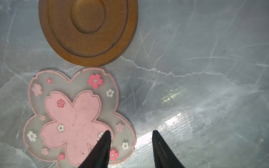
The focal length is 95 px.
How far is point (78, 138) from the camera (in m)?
0.127
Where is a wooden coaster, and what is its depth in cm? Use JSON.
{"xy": [87, 30], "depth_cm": 10.5}
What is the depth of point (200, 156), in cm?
11.4
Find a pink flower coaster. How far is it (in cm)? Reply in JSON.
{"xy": [77, 116], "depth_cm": 12.4}
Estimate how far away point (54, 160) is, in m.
0.134
